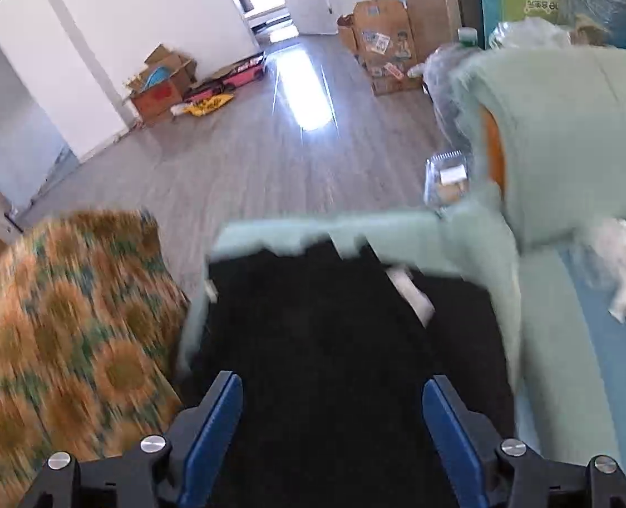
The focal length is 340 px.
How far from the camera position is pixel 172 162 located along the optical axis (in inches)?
74.62

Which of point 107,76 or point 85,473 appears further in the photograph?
point 107,76

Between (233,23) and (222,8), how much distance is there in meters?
0.20

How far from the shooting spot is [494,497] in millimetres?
50

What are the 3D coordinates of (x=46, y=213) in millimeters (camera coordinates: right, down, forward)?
(-2516, -450, 2476)

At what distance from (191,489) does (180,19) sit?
142.70 inches

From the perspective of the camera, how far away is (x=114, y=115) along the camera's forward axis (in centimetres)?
306.8

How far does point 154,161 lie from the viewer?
2033mm

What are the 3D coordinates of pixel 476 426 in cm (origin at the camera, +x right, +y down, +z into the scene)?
(4.2, 4.4, 7.2)

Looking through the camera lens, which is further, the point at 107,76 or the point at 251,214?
the point at 107,76

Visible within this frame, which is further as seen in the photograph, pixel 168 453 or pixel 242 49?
pixel 242 49

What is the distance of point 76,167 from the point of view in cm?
295.5

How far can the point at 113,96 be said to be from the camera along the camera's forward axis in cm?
291.2

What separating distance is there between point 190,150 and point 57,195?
194.6cm

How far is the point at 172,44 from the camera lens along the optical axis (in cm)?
269.5

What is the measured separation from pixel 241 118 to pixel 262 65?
3.161 feet

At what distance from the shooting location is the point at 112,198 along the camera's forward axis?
1945mm
